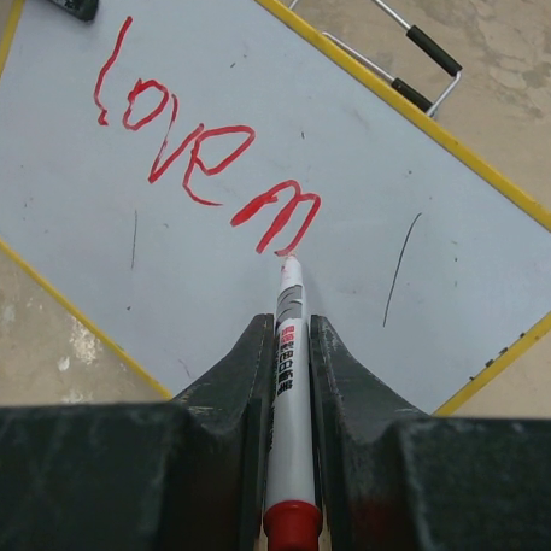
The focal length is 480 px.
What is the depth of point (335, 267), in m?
0.220
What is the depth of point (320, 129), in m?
0.208
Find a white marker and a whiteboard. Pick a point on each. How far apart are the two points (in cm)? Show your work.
White marker: pixel (292, 517), depth ≈ 7.7 cm
Whiteboard: pixel (160, 268), depth ≈ 25.5 cm
Difference in the image plane ≈ 8.3 cm
Depth difference = 25.5 − 7.7 = 17.8 cm
Distance = √(difference in the image plane² + depth difference²) = √(8.3² + 17.8²) = 19.6 cm
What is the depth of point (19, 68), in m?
0.251
